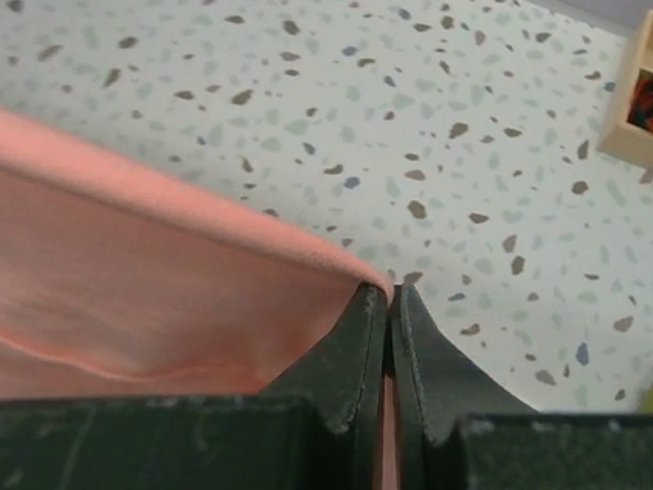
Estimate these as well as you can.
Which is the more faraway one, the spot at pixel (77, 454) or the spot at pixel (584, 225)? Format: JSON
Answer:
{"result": "spot at pixel (584, 225)"}
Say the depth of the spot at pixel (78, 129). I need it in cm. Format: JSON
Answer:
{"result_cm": 63}
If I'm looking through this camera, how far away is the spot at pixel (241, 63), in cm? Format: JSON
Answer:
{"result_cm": 65}
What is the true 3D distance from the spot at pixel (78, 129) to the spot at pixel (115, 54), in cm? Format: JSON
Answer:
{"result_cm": 9}
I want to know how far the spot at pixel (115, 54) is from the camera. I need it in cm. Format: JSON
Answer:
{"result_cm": 65}
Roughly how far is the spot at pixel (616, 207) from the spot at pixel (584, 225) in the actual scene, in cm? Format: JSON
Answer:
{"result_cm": 4}
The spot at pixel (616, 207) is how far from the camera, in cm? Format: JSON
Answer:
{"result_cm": 59}
